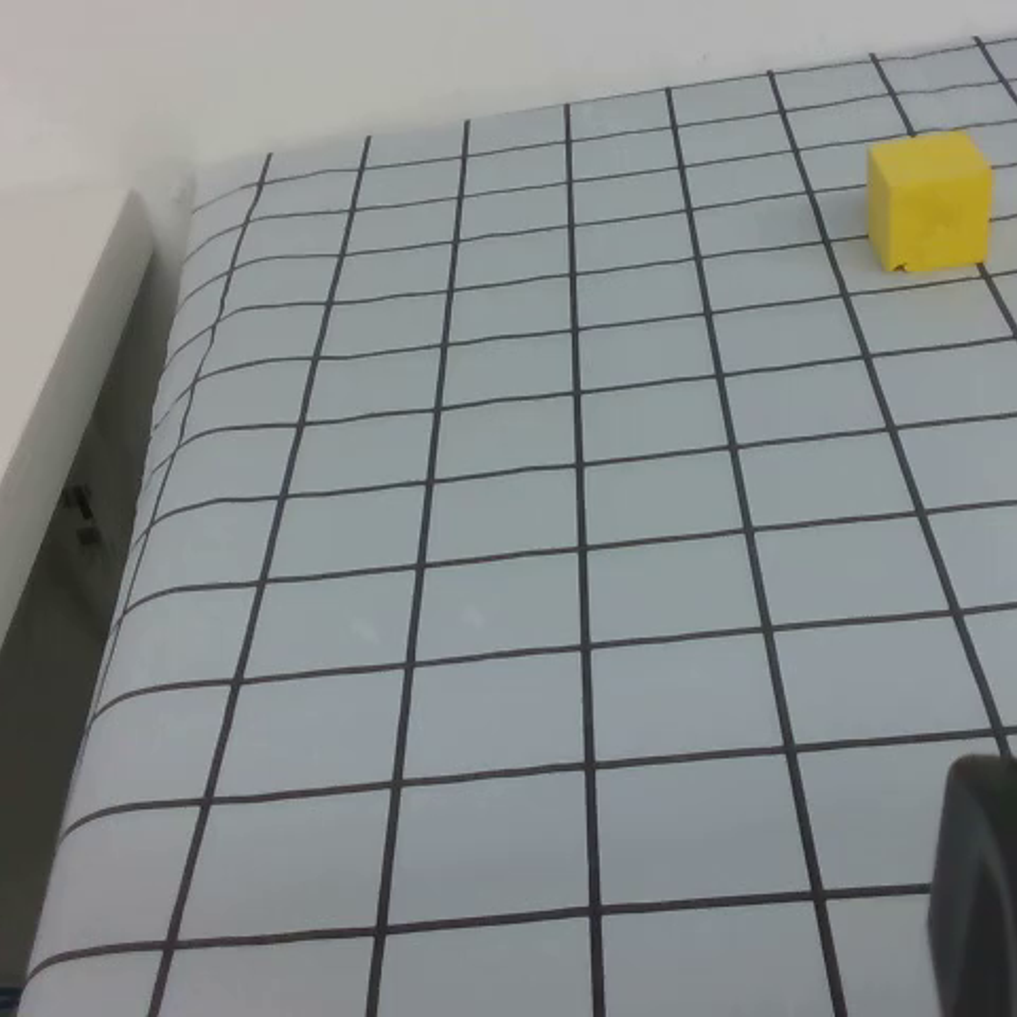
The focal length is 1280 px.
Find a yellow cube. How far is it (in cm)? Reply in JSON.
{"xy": [931, 181], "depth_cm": 44.2}
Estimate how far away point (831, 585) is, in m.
0.348
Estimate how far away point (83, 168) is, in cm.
63.9
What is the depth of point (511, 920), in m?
0.284
